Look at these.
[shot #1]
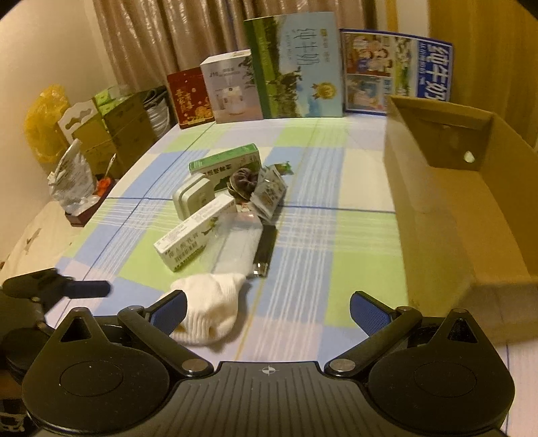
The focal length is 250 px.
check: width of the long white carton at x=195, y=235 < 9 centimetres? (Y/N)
Y
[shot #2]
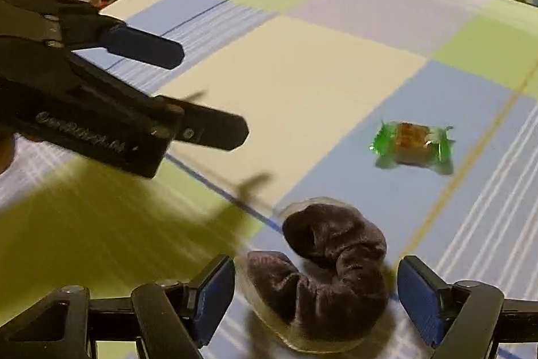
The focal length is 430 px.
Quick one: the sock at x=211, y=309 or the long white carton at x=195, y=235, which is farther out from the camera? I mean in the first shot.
long white carton
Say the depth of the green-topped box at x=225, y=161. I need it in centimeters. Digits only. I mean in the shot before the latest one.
39.3
